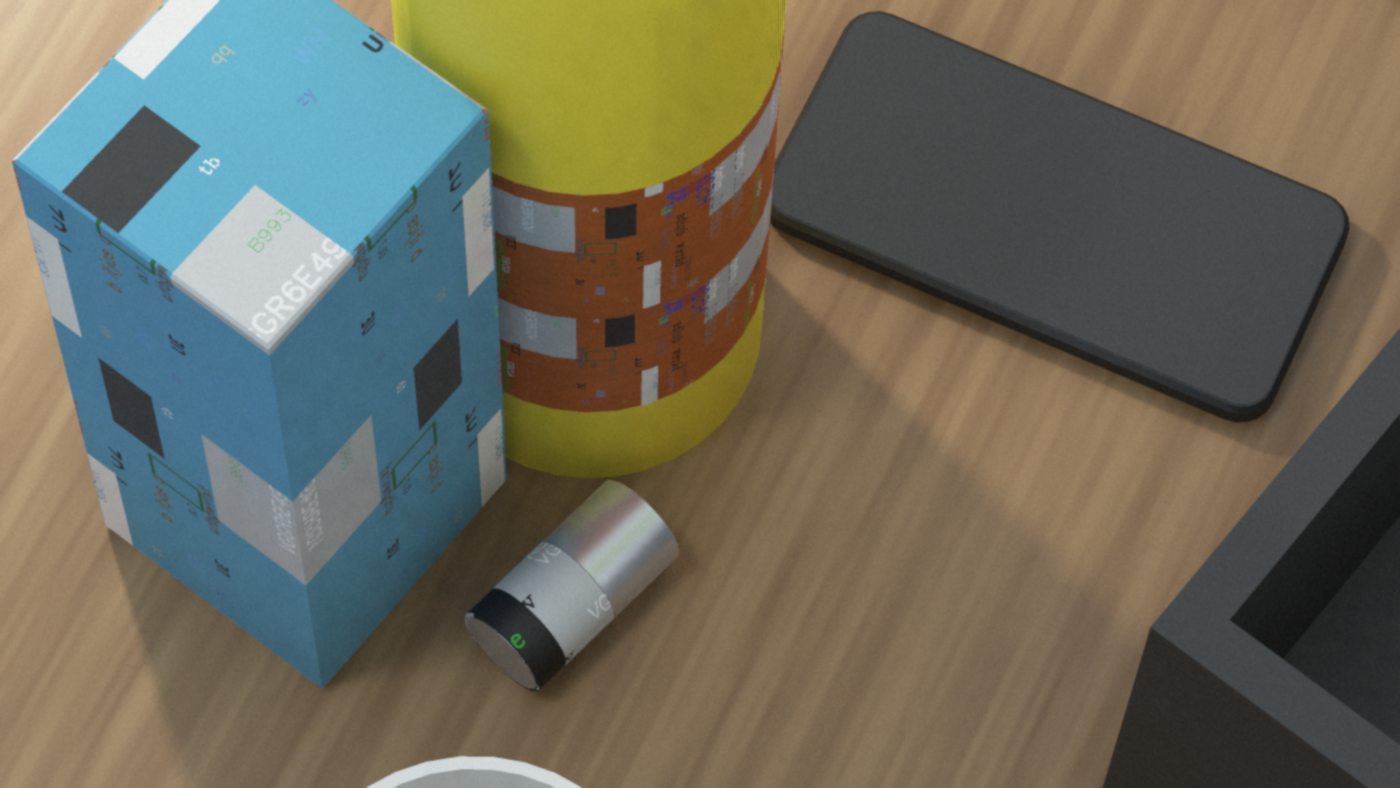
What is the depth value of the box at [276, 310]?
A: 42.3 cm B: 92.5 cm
B: 92.5 cm
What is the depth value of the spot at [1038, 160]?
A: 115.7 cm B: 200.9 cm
A: 115.7 cm
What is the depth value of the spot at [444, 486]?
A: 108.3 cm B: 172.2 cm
A: 108.3 cm
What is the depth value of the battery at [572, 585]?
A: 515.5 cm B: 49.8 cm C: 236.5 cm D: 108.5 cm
D: 108.5 cm
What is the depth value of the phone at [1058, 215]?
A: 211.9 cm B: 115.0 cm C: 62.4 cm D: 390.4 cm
B: 115.0 cm
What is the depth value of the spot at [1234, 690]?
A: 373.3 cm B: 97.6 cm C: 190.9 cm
B: 97.6 cm
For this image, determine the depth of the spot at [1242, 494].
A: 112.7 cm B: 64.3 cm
A: 112.7 cm
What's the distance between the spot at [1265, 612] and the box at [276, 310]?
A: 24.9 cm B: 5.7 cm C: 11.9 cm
A: 24.9 cm
